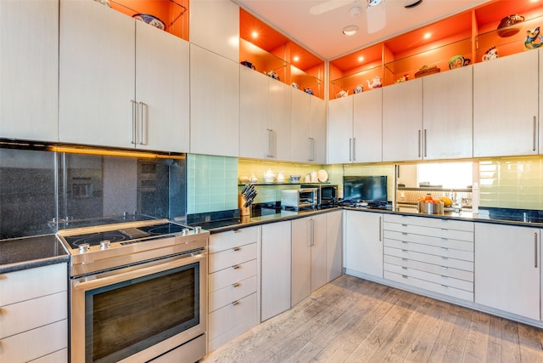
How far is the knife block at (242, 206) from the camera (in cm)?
257.6
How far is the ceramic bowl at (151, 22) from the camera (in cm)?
185.1
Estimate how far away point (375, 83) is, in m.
3.26
